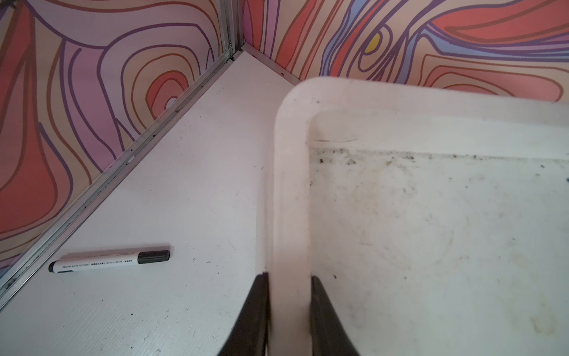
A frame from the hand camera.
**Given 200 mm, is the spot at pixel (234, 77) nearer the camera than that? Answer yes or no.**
no

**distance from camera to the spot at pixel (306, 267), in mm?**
Its depth is about 77 mm.

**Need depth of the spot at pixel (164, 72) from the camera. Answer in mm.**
359 mm.

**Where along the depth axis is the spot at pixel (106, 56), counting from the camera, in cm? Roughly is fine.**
The depth is 27 cm.

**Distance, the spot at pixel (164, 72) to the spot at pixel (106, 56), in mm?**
Straight line: 100 mm.

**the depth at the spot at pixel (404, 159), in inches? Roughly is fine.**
Approximately 5 in.

